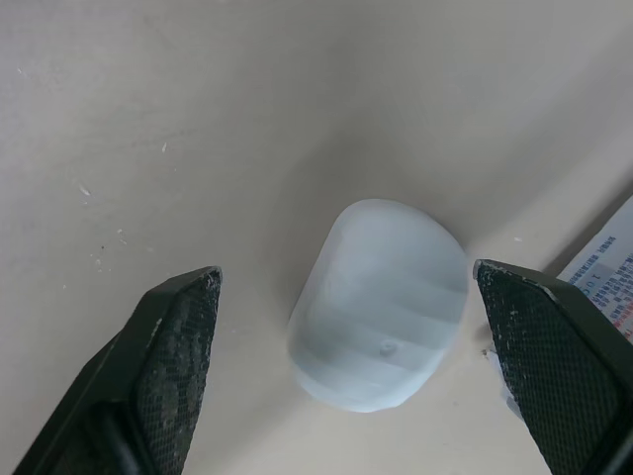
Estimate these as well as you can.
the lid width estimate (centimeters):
4.0
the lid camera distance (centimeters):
9.2
